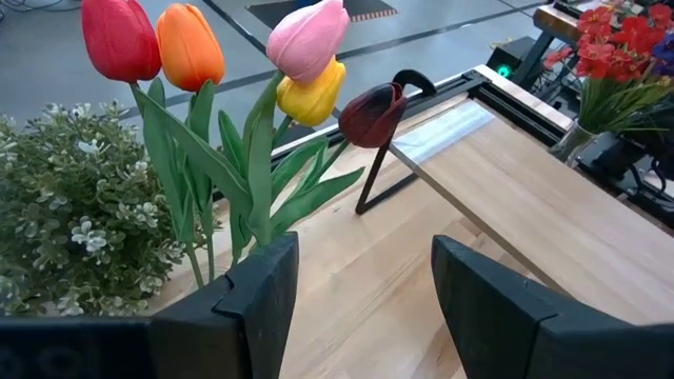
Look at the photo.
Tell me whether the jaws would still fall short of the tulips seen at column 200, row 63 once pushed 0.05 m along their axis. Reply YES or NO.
YES
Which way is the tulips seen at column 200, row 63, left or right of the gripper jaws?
left
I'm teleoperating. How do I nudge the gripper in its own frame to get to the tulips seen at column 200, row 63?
left 0.085 m / up 0.058 m / forward 0.098 m
